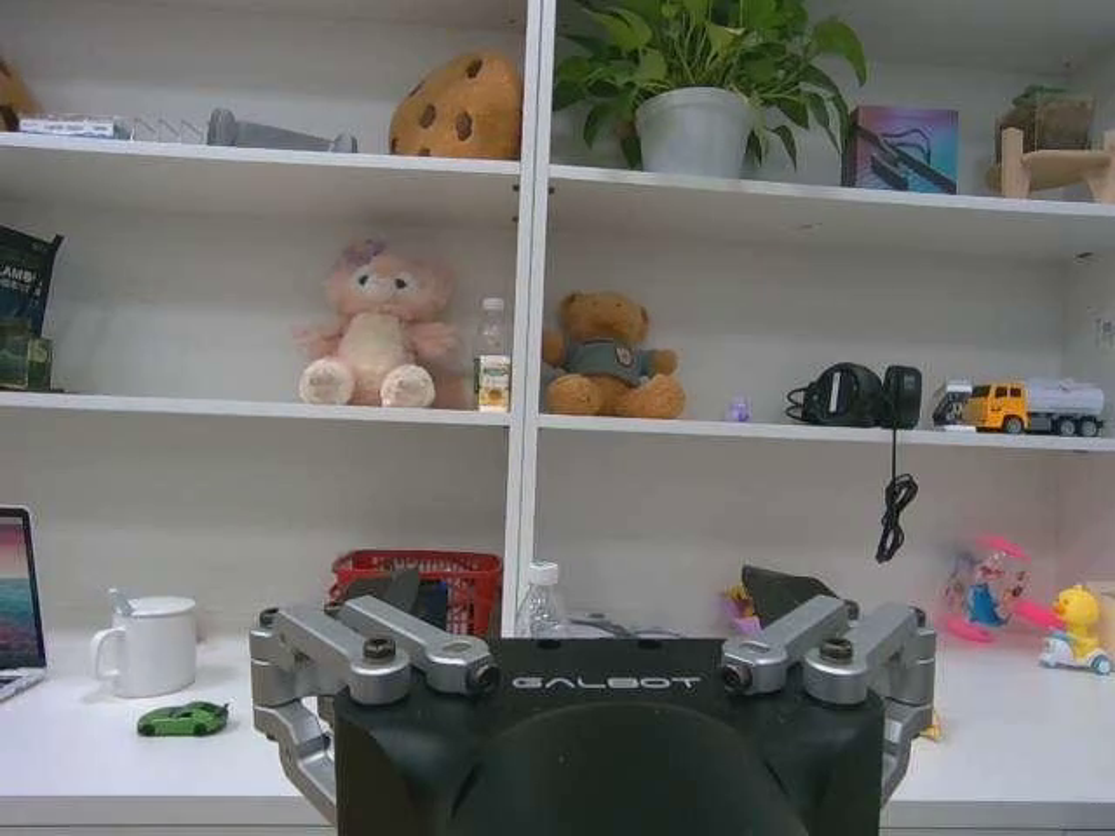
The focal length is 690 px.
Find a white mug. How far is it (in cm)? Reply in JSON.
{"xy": [150, 647], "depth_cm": 76.9}
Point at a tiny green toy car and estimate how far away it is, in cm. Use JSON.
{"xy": [182, 716], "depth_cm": 68.2}
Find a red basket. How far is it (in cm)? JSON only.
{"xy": [474, 593], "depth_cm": 97.8}
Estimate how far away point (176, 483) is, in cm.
112.6
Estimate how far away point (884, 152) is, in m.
1.053
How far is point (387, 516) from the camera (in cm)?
114.9
